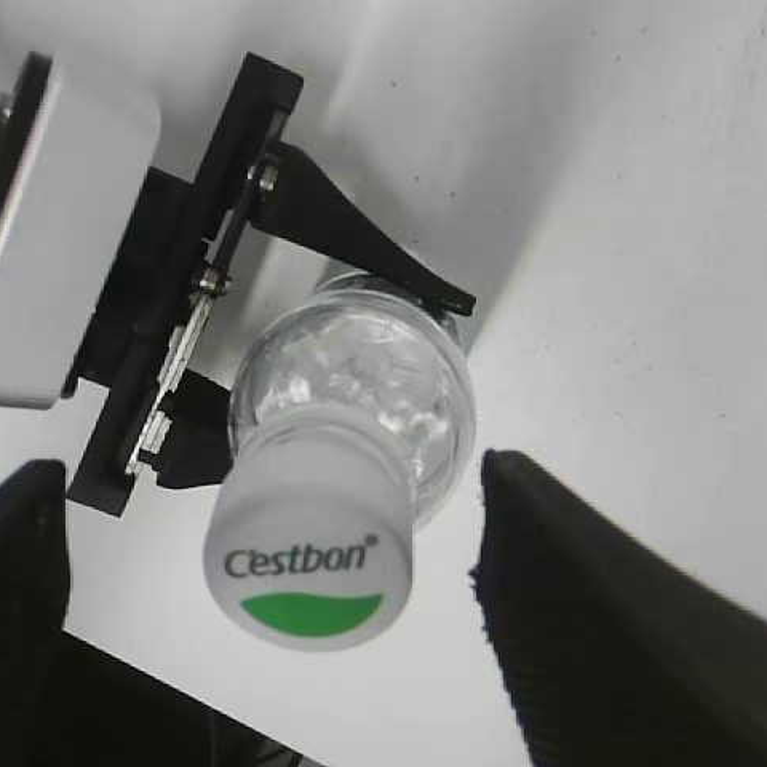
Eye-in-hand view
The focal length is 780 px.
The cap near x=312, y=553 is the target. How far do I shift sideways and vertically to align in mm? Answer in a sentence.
Getting the TCP in line with the cap near x=312, y=553 takes 5 millimeters right and 0 millimeters down.

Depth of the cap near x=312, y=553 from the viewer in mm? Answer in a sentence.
Seen from the camera, the cap near x=312, y=553 lies at a depth of 114 millimeters.

